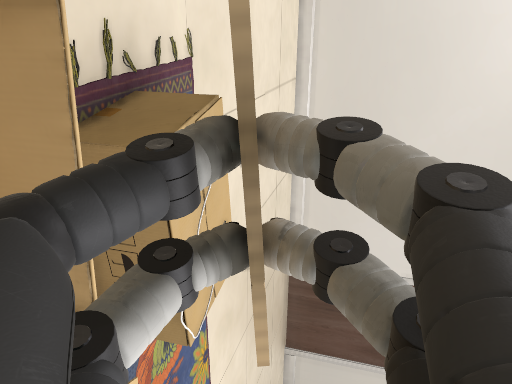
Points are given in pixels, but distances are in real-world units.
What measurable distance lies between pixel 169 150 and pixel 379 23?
2823mm

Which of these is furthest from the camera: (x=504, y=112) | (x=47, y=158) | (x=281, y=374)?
(x=281, y=374)

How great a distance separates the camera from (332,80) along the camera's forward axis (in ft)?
9.22

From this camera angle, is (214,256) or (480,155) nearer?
(214,256)

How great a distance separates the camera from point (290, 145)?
4.35 inches

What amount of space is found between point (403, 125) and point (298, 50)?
2.729ft

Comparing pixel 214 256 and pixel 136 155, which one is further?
pixel 214 256

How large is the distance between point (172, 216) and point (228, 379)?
218.9 centimetres

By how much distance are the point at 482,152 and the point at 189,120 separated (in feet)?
7.96

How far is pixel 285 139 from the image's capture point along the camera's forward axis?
4.37 inches

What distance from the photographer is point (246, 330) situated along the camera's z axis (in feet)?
7.64

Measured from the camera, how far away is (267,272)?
2676 millimetres

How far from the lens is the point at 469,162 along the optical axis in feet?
9.00

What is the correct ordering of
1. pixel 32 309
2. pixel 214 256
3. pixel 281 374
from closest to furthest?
pixel 32 309, pixel 214 256, pixel 281 374

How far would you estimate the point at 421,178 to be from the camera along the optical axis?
0.270 feet

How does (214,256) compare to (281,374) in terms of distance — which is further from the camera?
(281,374)

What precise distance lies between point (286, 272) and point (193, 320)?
2.878 ft

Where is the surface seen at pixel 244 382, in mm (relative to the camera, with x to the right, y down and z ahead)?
(-64, 1065, 2415)

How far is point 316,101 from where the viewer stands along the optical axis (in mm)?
2885

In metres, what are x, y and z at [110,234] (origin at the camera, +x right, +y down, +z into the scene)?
(-0.030, 0.009, 0.088)

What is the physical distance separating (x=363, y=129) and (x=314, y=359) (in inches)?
149.24

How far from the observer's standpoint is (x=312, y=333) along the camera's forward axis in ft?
11.59

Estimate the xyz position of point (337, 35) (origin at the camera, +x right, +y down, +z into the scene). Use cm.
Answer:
(51.1, -98.1, 271.0)
